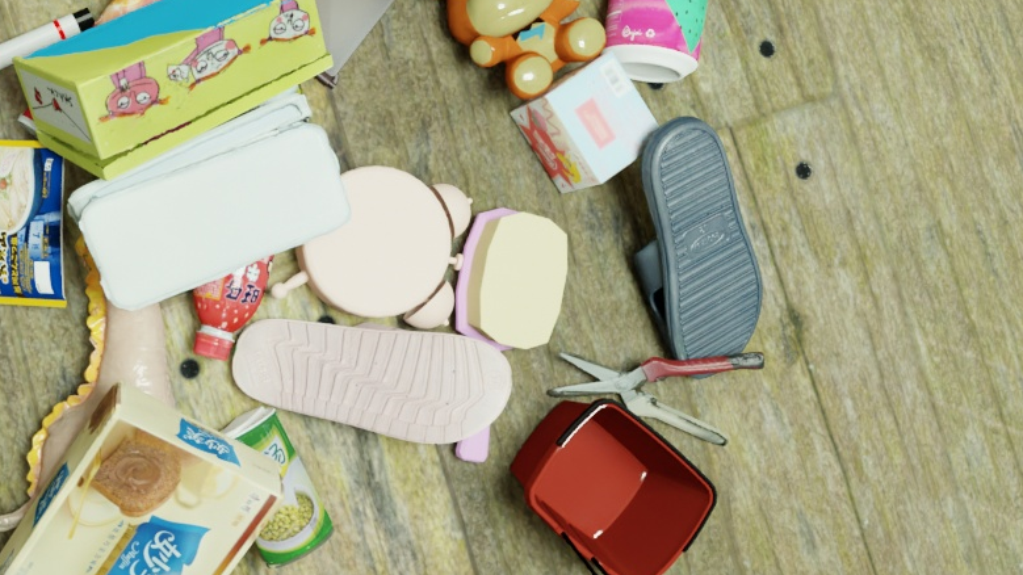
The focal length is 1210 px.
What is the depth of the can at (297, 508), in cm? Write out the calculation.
Opposite edges: (236, 417), (305, 555)
Real size across the view ≈ 13.0 cm
Size in the image = √((305 − 236)² + (555 − 417)²) = 154 px
Depth = focal length × real size / size in the image = 1210 × 13.0 / 154 = 102.1 cm
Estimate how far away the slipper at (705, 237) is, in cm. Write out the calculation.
Opposite edges: (661, 125), (727, 356)
Real size across the view ≈ 22.0 cm
Size in the image = √((727 − 661)² + (356 − 125)²) = 240 px
Depth = focal length × real size / size in the image = 1210 × 22.0 / 240 = 110.9 cm
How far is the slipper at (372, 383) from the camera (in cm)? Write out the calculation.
Opposite edges: (230, 365), (510, 397)
Real size across the view ≈ 24.3 cm
Size in the image = √((510 − 230)² + (397 − 365)²) = 282 px
Depth = focal length × real size / size in the image = 1210 × 24.3 / 282 = 104.3 cm
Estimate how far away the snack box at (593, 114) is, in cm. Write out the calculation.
Opposite edges: (538, 158), (640, 94)
Real size across the view ≈ 10.8 cm
Size in the image = √((640 − 538)² + (158 − 94)²) = 120 px
Depth = focal length × real size / size in the image = 1210 × 10.8 / 120 = 108.9 cm
